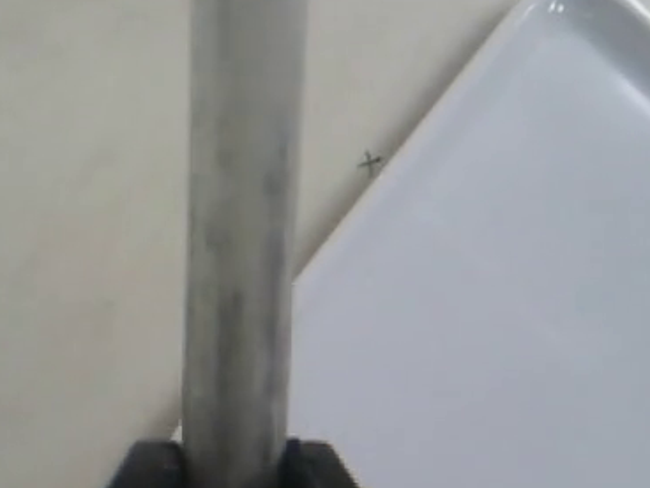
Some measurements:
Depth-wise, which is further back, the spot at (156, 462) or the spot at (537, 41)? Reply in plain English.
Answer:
Of the spot at (156, 462) and the spot at (537, 41), the more remote from the camera is the spot at (537, 41).
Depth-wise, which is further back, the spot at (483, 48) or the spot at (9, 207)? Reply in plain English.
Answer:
Of the spot at (483, 48) and the spot at (9, 207), the more remote from the camera is the spot at (483, 48).
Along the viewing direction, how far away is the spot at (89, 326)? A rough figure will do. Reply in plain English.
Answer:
Along the camera's viewing axis, the spot at (89, 326) is 29 centimetres out.
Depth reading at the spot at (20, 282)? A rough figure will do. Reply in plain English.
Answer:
The camera sees the spot at (20, 282) at a depth of 29 centimetres.
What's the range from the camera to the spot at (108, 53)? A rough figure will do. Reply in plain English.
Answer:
Relative to the camera, the spot at (108, 53) sits at a depth of 30 centimetres.
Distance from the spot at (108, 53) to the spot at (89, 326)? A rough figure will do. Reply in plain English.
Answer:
The spot at (108, 53) lies at a distance from the spot at (89, 326) of about 10 centimetres.
